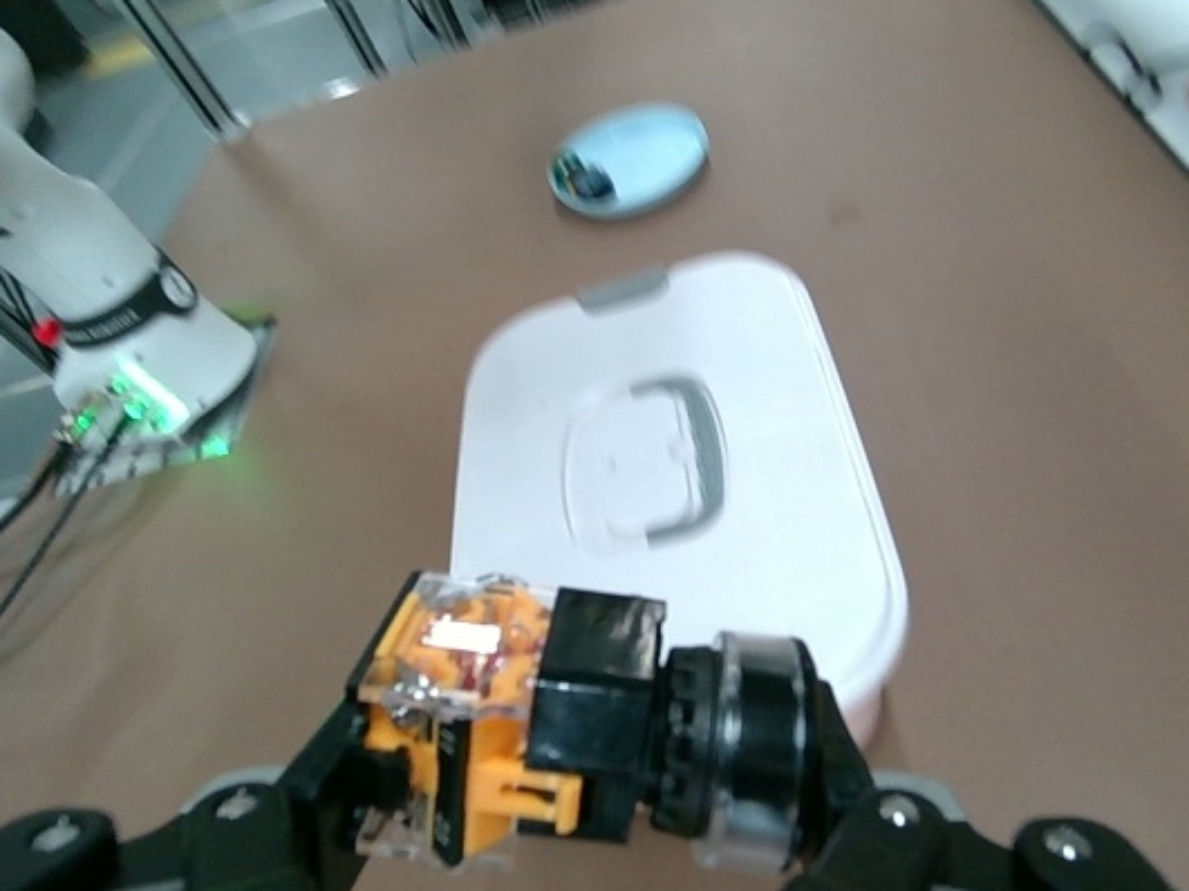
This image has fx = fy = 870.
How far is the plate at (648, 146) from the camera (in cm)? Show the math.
True span ≈ 18.3 cm
Edge pixels: (558, 197), (702, 125)
Span in the image = √((702 − 558)² + (197 − 125)²) = 161 px
Depth = focal length × true span ÷ span in the image = 870 × 18.3 ÷ 161 = 98.9 cm
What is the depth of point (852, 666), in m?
0.392
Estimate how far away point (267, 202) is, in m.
1.206
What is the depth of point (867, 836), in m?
0.106
